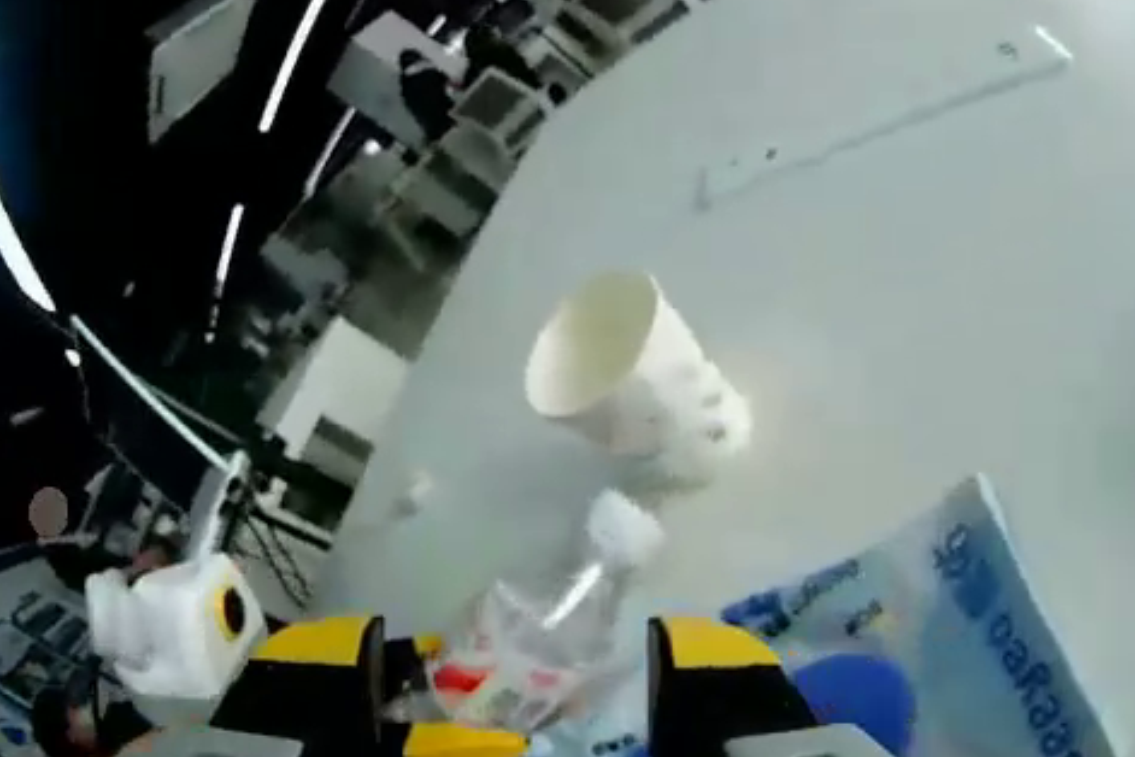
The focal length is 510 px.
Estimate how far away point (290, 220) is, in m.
4.316
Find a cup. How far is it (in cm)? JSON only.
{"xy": [685, 408], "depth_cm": 18.3}
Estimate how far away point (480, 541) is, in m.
0.332
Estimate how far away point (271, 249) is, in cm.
430.1
